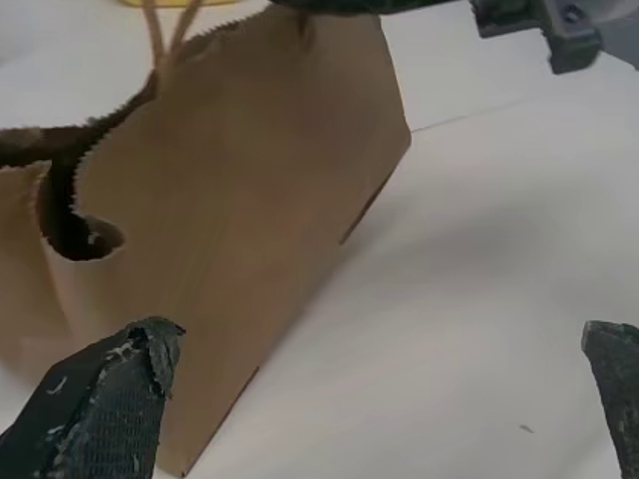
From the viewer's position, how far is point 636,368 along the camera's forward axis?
0.278ft

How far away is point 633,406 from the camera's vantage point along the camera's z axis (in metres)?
0.085

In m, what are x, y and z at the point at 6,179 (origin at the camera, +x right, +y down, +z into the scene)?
(-0.073, -0.014, 0.143)

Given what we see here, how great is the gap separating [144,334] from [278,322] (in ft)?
0.536

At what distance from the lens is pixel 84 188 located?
0.143 m

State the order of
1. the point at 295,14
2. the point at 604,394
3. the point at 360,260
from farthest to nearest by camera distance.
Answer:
1. the point at 360,260
2. the point at 295,14
3. the point at 604,394

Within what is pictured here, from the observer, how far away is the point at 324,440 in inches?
9.27

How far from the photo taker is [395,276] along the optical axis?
0.318 m

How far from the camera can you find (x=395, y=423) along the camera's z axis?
0.245m

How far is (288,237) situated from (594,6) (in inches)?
5.10

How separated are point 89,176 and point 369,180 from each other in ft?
0.549

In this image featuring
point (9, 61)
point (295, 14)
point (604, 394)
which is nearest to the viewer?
point (604, 394)

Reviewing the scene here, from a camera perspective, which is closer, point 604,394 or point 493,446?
point 604,394

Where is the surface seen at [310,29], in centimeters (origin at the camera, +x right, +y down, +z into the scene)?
(-0.3, -7.5, 22.2)

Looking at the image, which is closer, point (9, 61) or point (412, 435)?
point (412, 435)

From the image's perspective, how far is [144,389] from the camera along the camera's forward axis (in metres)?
0.088

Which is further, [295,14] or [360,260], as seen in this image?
[360,260]

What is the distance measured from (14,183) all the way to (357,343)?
0.173 meters

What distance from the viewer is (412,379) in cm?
26.5

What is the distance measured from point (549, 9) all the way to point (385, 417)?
16.4 centimetres

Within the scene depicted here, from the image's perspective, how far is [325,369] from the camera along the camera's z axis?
0.264 metres

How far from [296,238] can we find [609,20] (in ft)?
0.431

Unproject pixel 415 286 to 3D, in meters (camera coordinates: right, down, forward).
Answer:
(0.051, 0.025, 0.315)
